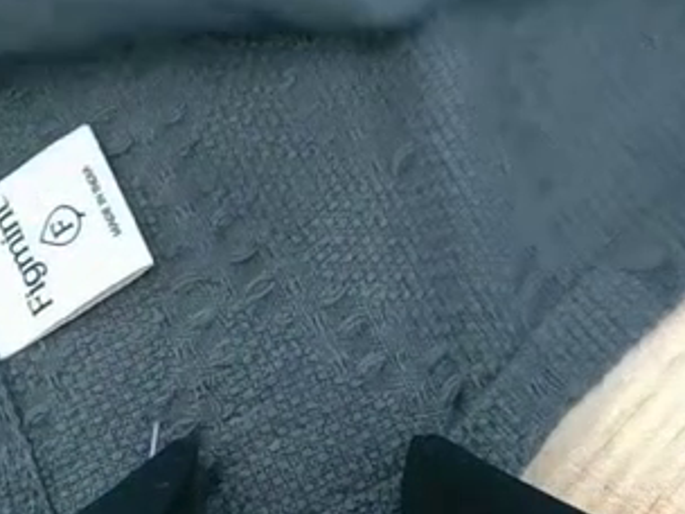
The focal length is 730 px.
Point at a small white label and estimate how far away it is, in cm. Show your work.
Location: (46, 244)
Edge pixels: (4, 175), (84, 309)
Apparent span = √((84 - 4)² + (309 - 175)²) = 156 px
Actual span ≈ 2.5 cm
Depth = focal length × actual span / apparent span = 730 × 2.5 / 156 = 11.7 cm
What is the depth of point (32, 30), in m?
0.109
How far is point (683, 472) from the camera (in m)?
0.104
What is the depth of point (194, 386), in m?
0.108
